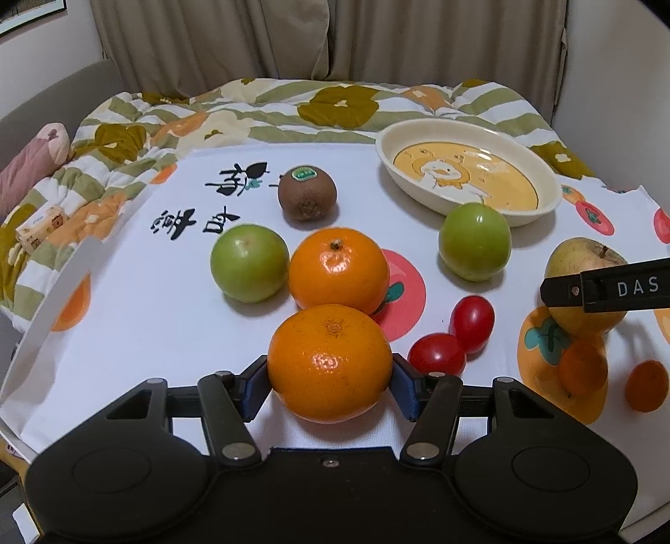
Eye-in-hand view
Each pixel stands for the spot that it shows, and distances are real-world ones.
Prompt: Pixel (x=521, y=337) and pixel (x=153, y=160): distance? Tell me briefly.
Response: I'd say 0.983 metres.

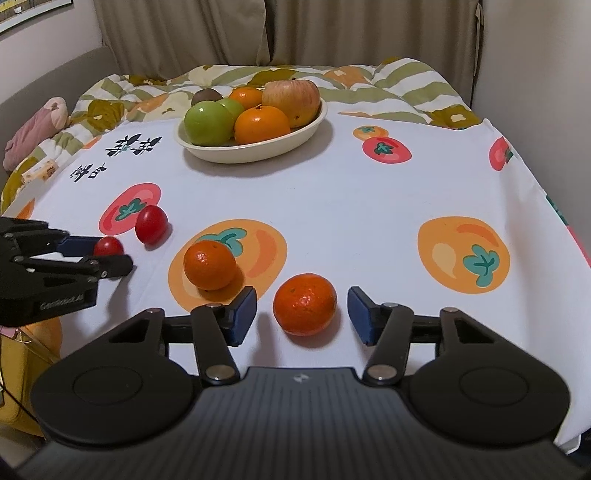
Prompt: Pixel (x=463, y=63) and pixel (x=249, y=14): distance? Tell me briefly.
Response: I'd say 1.050 metres.

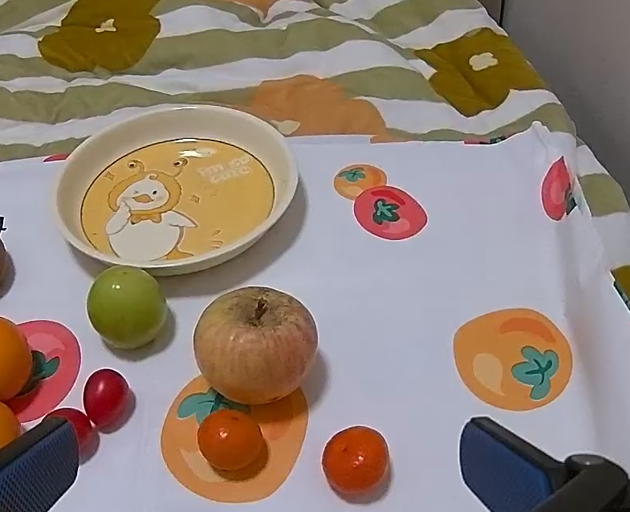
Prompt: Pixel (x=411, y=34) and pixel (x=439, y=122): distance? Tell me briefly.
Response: I'd say 0.314 metres.

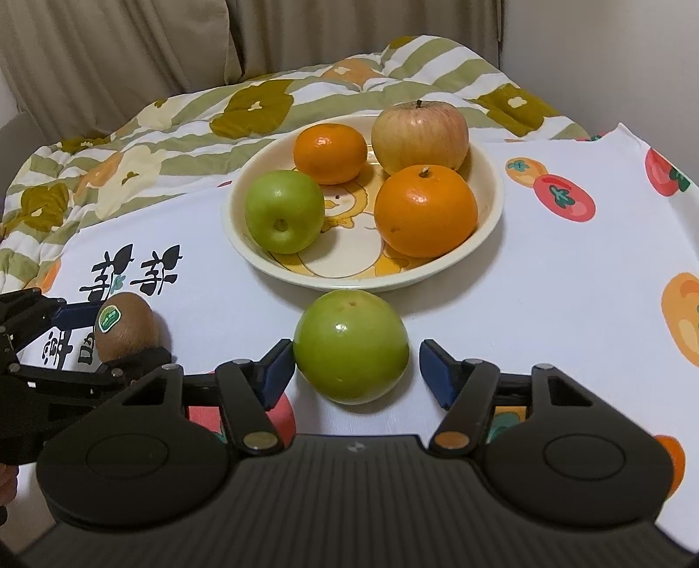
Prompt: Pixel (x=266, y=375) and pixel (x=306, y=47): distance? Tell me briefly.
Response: I'd say 1.300 metres.

